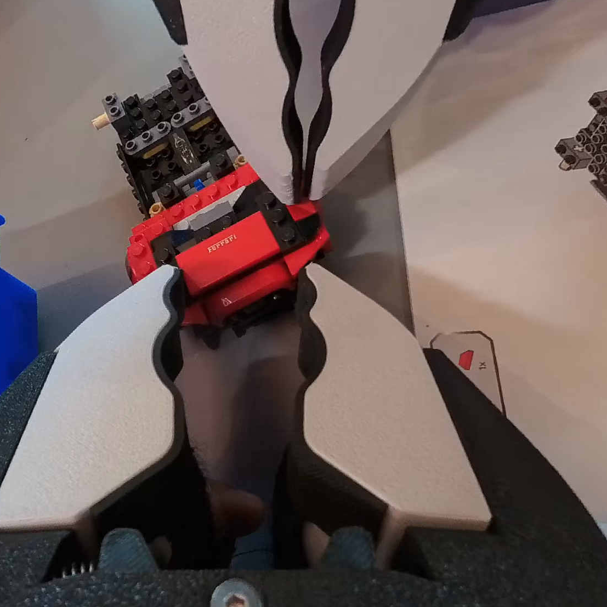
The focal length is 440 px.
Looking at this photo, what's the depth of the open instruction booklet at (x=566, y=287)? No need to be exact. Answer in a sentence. Relative to the camera, the open instruction booklet at (x=566, y=287) sits at a depth of 15 cm.
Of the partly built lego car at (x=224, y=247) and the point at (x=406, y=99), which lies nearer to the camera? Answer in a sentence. Out of the partly built lego car at (x=224, y=247) and the point at (x=406, y=99), closest to the camera is the point at (x=406, y=99).
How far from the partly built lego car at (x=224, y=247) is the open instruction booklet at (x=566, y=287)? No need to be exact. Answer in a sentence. The distance separating the open instruction booklet at (x=566, y=287) and the partly built lego car at (x=224, y=247) is roughly 11 cm.
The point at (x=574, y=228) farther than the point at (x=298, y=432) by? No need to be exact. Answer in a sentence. From the viewpoint, the point at (x=574, y=228) is farther than the point at (x=298, y=432) by approximately 8 cm.
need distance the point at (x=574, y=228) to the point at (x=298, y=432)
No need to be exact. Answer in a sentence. The segment joining the point at (x=574, y=228) and the point at (x=298, y=432) has a length of 13 cm.
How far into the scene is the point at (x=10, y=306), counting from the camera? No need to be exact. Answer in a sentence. The depth of the point at (x=10, y=306) is 15 cm.
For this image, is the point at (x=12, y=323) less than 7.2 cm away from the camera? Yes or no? No
